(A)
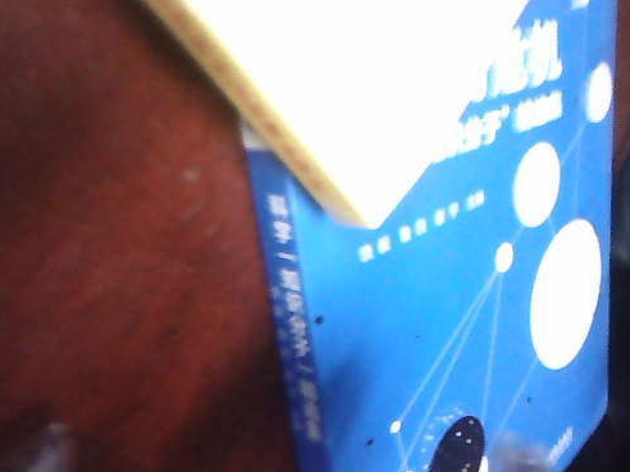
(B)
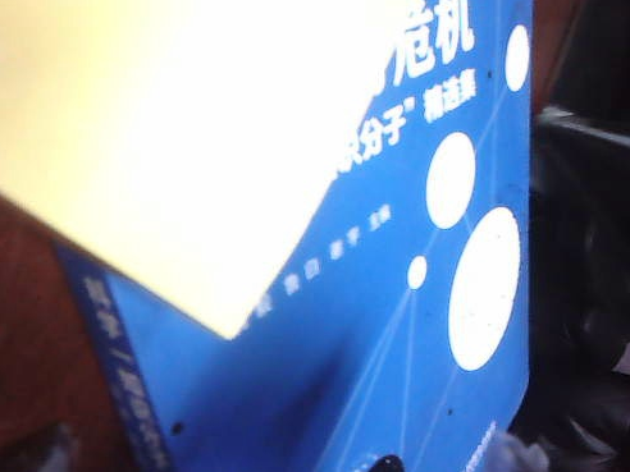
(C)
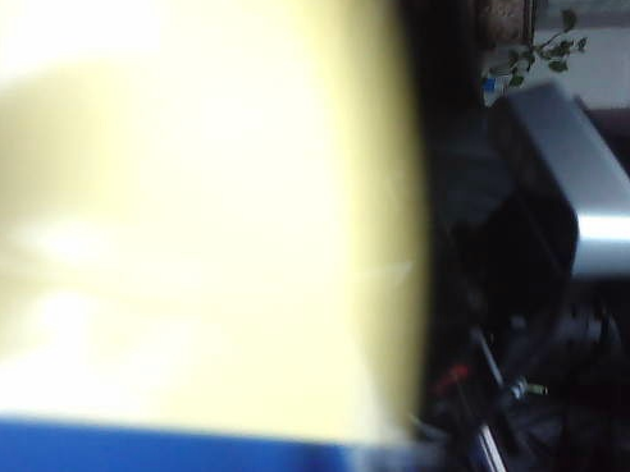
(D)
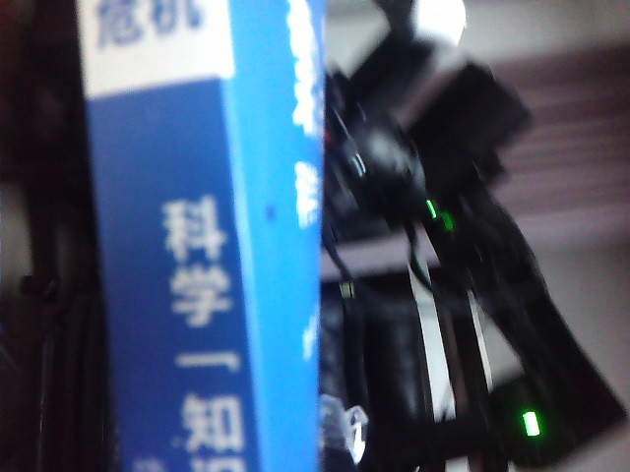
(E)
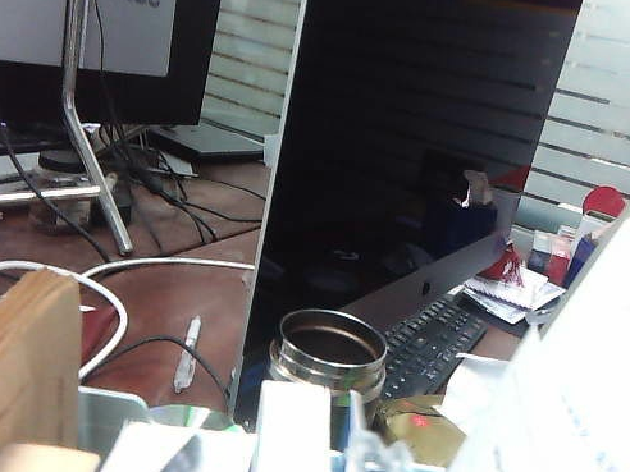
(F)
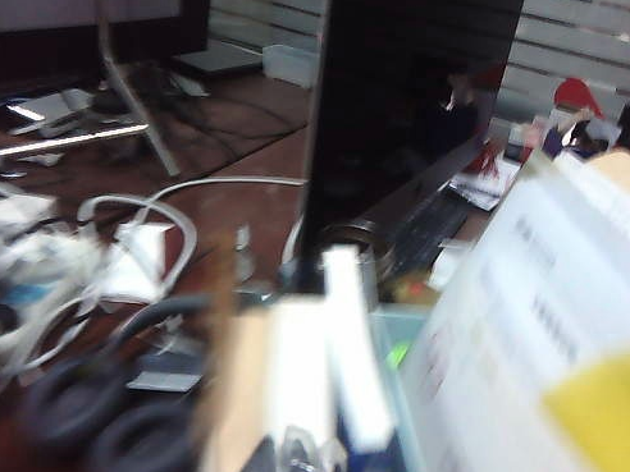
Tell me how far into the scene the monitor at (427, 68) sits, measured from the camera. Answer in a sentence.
From where the picture was taken, the monitor at (427, 68) is about 665 millimeters away.
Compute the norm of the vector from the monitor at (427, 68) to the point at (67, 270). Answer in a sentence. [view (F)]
Measured point to point, the monitor at (427, 68) and the point at (67, 270) are 477 millimeters apart.
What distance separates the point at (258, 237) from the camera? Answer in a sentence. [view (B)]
The estimated depth of the point at (258, 237) from the camera is 86 millimeters.
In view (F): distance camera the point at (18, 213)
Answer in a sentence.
The z-distance from the camera to the point at (18, 213) is 760 millimeters.
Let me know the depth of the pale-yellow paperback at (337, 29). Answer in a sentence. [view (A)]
The z-distance from the camera to the pale-yellow paperback at (337, 29) is 104 millimeters.
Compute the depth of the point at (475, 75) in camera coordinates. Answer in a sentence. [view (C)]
Measured from the camera, the point at (475, 75) is 1038 millimeters away.
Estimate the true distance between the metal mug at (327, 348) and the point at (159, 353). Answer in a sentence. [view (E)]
The estimated distance from the point at (159, 353) to the metal mug at (327, 348) is 263 millimeters.
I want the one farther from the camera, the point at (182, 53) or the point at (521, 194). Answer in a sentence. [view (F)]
Depth comparison of the point at (182, 53) and the point at (521, 194): the farther is the point at (182, 53).
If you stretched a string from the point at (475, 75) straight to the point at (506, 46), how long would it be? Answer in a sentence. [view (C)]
The point at (475, 75) and the point at (506, 46) sit about 87 millimeters from each other.
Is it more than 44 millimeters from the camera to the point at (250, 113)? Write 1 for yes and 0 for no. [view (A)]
1
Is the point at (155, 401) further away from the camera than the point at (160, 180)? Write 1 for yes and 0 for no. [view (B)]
1
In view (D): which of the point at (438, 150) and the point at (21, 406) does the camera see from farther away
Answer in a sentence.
Given the point at (438, 150) and the point at (21, 406), the farther one from the lens is the point at (438, 150).
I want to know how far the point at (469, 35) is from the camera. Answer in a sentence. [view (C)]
Seen from the camera, the point at (469, 35) lies at a depth of 986 millimeters.
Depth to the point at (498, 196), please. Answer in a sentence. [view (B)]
The distance from the camera to the point at (498, 196) is 190 millimeters.
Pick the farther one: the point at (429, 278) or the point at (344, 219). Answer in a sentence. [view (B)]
Ranking the point at (429, 278) and the point at (344, 219) by depth, the farther comes out as the point at (429, 278).
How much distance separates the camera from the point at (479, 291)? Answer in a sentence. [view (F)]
The z-distance from the camera to the point at (479, 291) is 348 millimeters.
